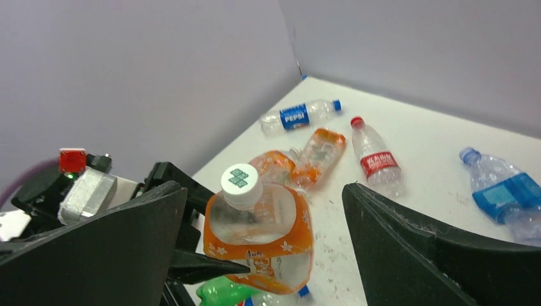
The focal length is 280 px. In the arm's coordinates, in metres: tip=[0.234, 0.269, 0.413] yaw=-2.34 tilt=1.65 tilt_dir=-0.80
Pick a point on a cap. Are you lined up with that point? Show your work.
Cap: pixel (241, 179)
Where the gripper would land if lowered vertically: below the image
Error right in the image ~ -0.028 m
Error up in the image ~ 0.036 m
Image right, in the arm's axes = (cos(yaw), sin(yaw)) = (cos(-2.34), sin(-2.34)) = (-0.696, -0.718)
Image up, in the arm's axes = (-sin(yaw), cos(yaw)) = (0.718, -0.696)
Move = error right * image right + error up * image up = -0.028 * (-0.696, -0.718) + 0.036 * (0.718, -0.696) = (0.045, -0.005) m
Target = tip + move = (0.234, 0.269) + (0.045, -0.005) = (0.279, 0.264) m
Length of the move = sqrt(0.045**2 + (-0.005)**2) = 0.045 m
Lined up (within 0.02 m)? 0.045 >= 0.02, so no
